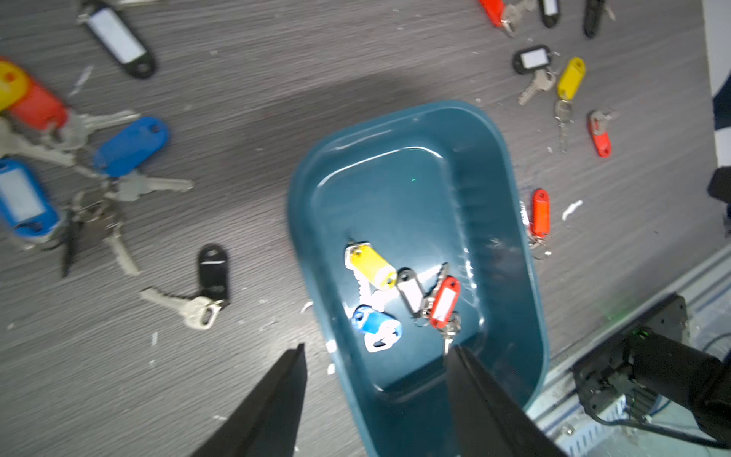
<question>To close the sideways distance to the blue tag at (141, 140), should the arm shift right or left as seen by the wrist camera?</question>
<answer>Left.</answer>
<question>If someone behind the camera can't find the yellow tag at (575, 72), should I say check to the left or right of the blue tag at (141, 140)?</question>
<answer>Right.</answer>
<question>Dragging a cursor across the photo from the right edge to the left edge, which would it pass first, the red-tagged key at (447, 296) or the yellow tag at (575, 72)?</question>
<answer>The yellow tag.</answer>
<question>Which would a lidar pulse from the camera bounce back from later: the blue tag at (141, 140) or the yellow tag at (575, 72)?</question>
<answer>The yellow tag.</answer>
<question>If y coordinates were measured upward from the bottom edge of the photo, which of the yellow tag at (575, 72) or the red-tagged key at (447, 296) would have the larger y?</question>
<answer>The yellow tag.</answer>
